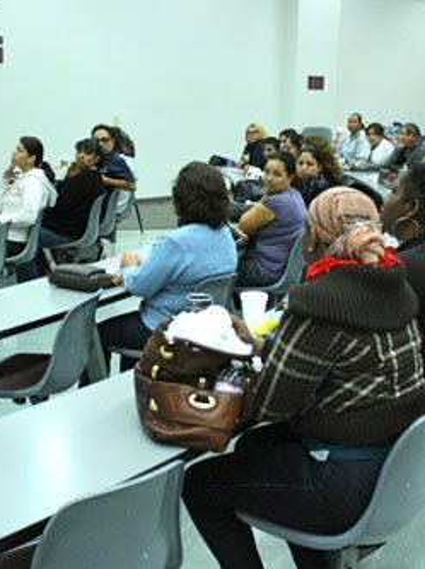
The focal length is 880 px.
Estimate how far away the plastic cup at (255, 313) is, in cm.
306.4
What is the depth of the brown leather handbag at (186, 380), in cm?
216.6
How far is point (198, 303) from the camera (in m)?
2.545
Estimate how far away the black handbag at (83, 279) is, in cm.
388.7
